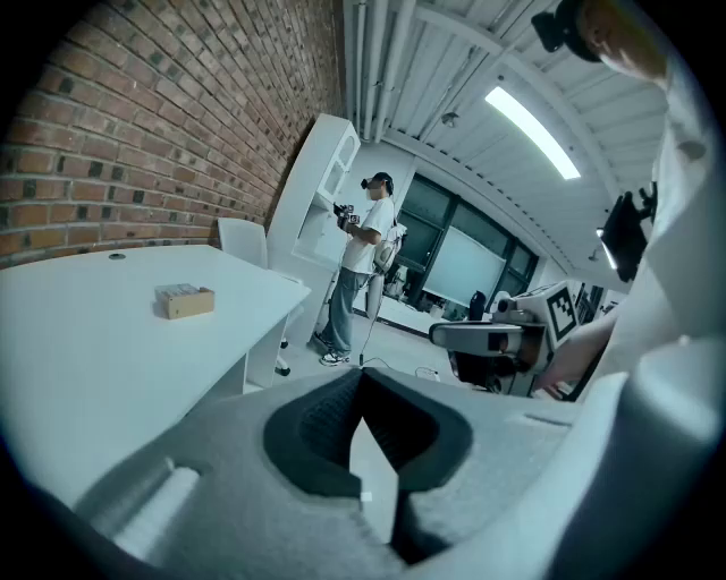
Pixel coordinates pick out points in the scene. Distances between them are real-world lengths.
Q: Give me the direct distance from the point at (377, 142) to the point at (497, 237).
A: About 279.5 cm
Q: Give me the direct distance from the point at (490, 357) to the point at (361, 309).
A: About 246.3 cm
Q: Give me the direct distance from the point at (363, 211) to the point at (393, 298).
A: About 150.3 cm
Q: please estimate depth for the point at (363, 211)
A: About 230.2 cm
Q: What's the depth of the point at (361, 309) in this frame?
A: About 262.6 cm
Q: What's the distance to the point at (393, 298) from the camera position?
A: About 293.3 cm
